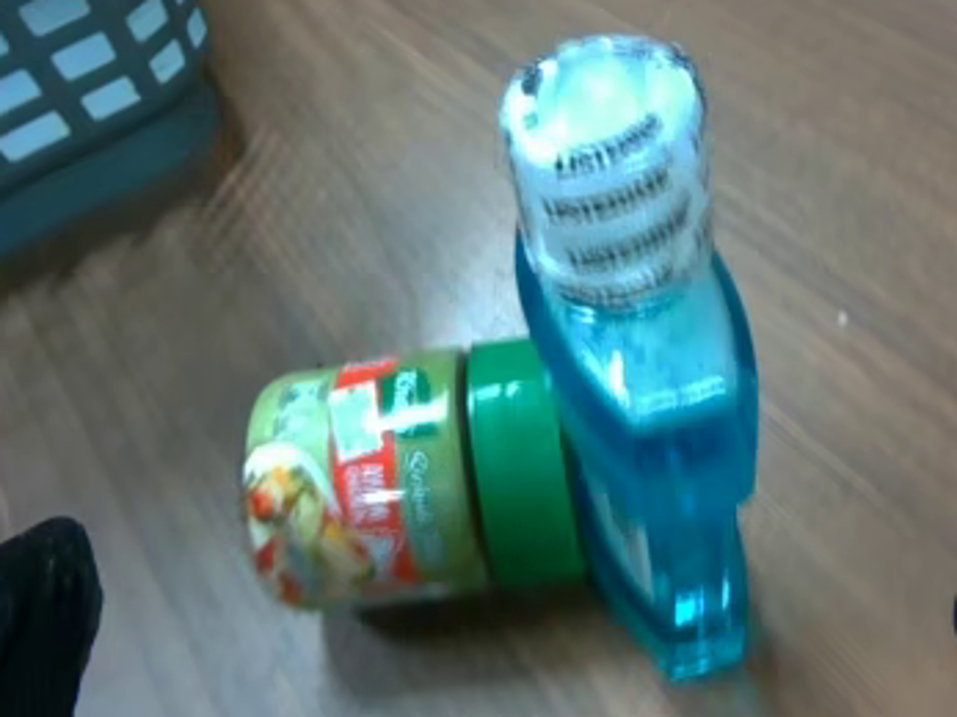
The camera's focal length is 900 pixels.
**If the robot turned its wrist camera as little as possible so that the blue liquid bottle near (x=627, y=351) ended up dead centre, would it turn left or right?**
right

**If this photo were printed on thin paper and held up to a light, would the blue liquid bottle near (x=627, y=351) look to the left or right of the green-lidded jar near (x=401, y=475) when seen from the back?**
left

